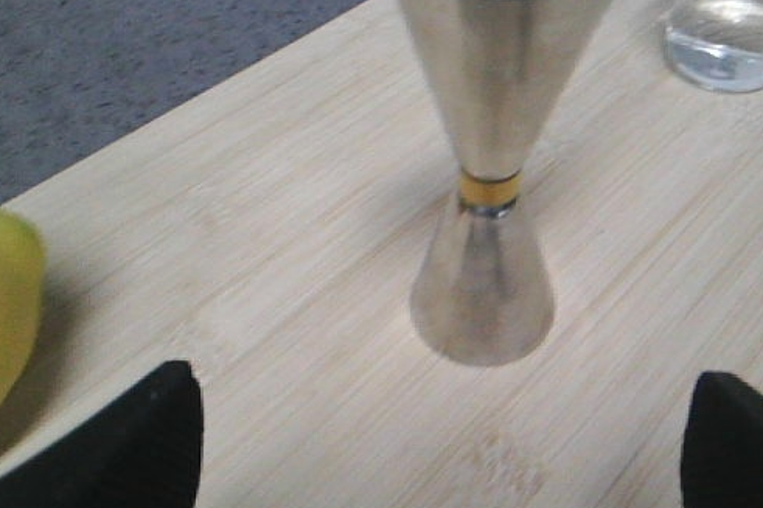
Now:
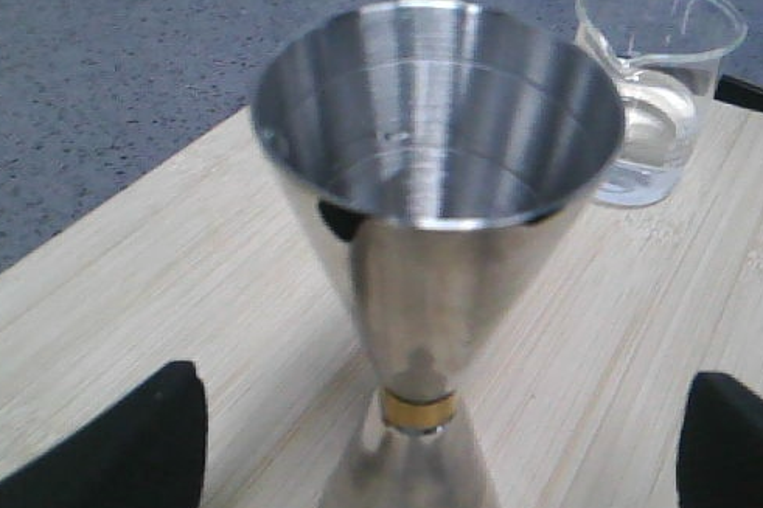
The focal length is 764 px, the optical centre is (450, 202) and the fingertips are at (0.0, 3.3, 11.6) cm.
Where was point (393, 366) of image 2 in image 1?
[466, 143]
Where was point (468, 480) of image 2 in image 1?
[523, 260]
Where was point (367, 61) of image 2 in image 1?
out of view
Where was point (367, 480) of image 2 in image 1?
[445, 252]
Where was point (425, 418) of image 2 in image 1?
[490, 197]
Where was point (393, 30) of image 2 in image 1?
out of view
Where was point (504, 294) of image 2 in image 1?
[550, 72]
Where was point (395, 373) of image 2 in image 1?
[467, 150]
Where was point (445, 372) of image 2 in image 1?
[505, 150]
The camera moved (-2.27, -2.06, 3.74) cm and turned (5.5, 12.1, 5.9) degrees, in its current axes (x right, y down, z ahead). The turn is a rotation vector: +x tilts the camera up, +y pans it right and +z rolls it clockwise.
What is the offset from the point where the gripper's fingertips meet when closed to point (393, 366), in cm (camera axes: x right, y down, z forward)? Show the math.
In image 1: (466, 143)
Lens distortion: small
Without the rotation = (466, 143) rotated by (-5.5, -12.1, -5.9) degrees = (301, 223)
Parallax in y = 223 - 366 = -143 px
Pixels from centre = 223 - 202 = 21 px
Depth = (focal length * move down - pixels from centre * move ahead) / parallax = (764 * (-2.06) - 21 * 3.74) / (-143) = (-1573.84 - 78.54) / (-143) = -1652.38 / (-143) = 11.6 cm
Right of the camera = (x - centre x) * depth / focal length = (393 - 450) * 11.6 / 764 = -0.9 cm
Down from the camera = (y - centre y) * depth / focal length = (366 - 202) * 11.6 / 764 = 2.5 cm
Offset = (right, down, depth) - fingertips = (-0.9, 2.5, 11.6) - (0.0, 3.3, 11.6) = (-0.9, -0.8, 0.0) cm
Is that point where the fingertips would close? yes
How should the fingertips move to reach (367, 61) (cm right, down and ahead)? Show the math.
In image 1: out of view, so can't triangulate
Estimated depth ~ 11.3 cm
Right of the camera = (x - centre x) * depth / focal length = (367 - 450) * 11.3 / 764 = -1.2 cm
Down from the camera = (y - centre y) * depth / focal length = (61 - 202) * 11.3 / 764 = -2.1 cm
Offset = (right, down, depth) - fingertips = (-1.2, -2.1, 11.3) - (0.0, 3.3, 11.6) = (-1.2, -5.4, -0.3) cm
Is that point where the fingertips would close? no
